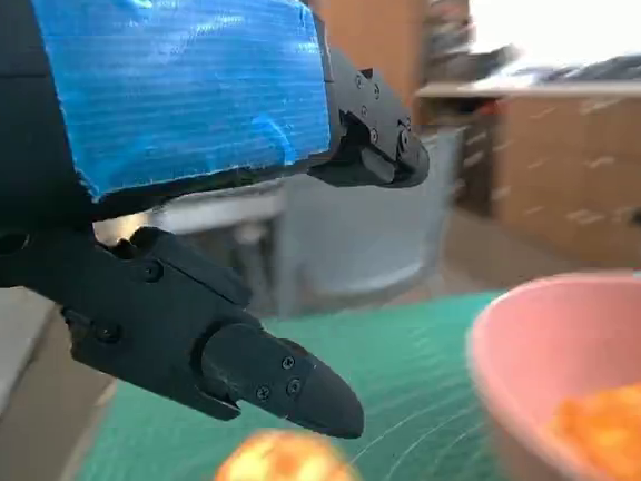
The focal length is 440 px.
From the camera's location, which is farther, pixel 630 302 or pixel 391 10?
pixel 391 10

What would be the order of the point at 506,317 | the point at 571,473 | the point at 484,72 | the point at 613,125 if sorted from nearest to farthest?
the point at 571,473, the point at 506,317, the point at 613,125, the point at 484,72

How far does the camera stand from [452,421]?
11.62 inches

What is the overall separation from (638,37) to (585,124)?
0.46 meters

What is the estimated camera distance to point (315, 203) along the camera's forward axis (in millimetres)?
882

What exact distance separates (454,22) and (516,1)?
1.420 feet

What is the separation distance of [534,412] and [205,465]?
0.20m

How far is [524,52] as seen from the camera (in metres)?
2.52

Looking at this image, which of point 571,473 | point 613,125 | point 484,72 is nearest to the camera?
point 571,473

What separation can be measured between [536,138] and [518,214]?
0.43 m

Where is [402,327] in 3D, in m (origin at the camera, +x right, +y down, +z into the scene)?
(0.078, 0.083, 0.415)

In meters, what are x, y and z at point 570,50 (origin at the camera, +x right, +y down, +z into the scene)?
(1.347, -1.023, 2.290)

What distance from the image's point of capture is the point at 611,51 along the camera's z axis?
2.11 metres

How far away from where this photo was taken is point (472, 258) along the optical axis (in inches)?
85.83

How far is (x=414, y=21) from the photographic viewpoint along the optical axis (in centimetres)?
302.4

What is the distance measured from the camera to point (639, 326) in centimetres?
26.7

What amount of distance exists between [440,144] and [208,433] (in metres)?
0.82

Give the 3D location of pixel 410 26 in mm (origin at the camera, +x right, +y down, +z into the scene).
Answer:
(632, -1511, 3028)

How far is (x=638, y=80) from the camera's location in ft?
6.49

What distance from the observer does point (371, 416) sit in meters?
0.30

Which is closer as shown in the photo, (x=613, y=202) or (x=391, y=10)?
(x=613, y=202)

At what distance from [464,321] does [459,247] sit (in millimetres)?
1986

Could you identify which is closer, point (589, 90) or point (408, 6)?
point (589, 90)
